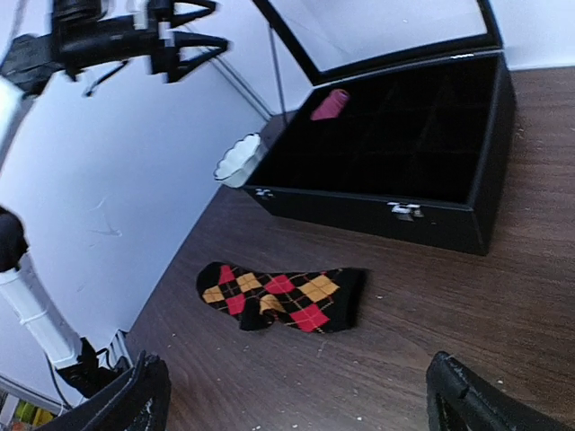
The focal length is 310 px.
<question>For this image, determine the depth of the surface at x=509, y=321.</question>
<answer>19.8 cm</answer>
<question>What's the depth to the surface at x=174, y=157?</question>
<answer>71.8 cm</answer>
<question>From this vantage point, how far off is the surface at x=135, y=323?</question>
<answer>60.8 cm</answer>
